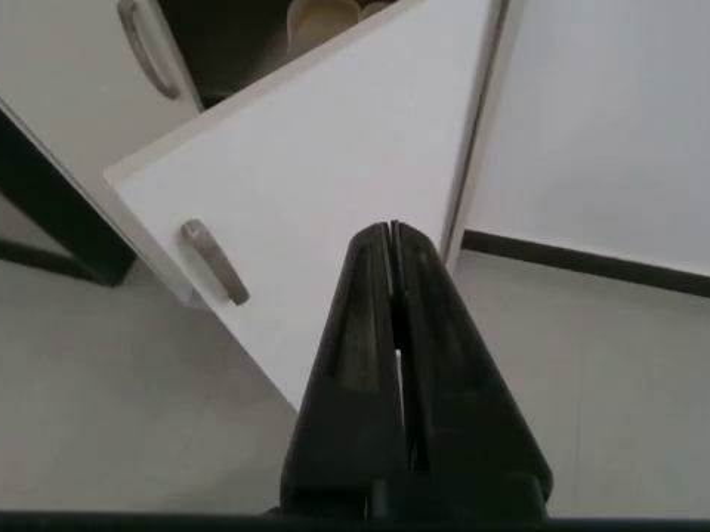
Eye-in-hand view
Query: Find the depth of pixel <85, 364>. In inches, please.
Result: 44.0 in
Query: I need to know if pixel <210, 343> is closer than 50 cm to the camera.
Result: nope
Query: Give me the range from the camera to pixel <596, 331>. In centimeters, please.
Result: 111.6 cm
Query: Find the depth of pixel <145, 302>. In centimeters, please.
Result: 116.2 cm
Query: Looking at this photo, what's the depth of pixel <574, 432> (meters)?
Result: 1.045 m
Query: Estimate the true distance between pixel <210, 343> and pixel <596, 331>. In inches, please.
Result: 35.3 in
